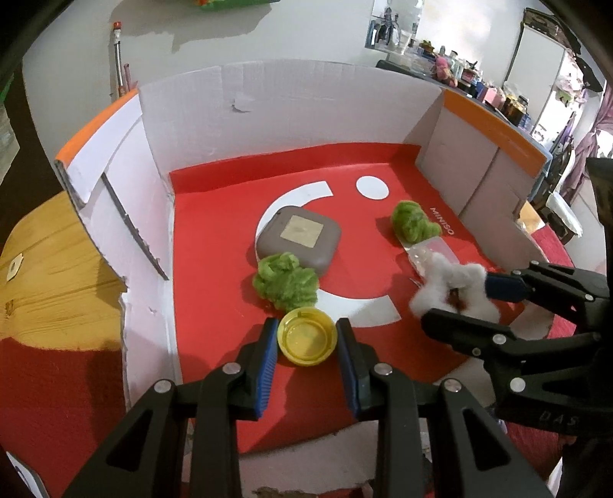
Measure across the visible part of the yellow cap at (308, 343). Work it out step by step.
Actual span ≈ 3.1 cm
Endpoints: (300, 307), (313, 366)
Apparent span = √((313 - 300)² + (366 - 307)²) = 60 px
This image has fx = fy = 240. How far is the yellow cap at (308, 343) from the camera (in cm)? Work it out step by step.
Depth = focal length × actual span / apparent span = 240 × 3.1 / 60 = 12.4 cm
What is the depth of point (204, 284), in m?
0.140
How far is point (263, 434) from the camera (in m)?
0.093
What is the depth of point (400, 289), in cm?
15.0
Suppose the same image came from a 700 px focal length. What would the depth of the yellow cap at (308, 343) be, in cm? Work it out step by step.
Depth = focal length × actual span / apparent span = 700 × 3.1 / 60 = 36.2 cm
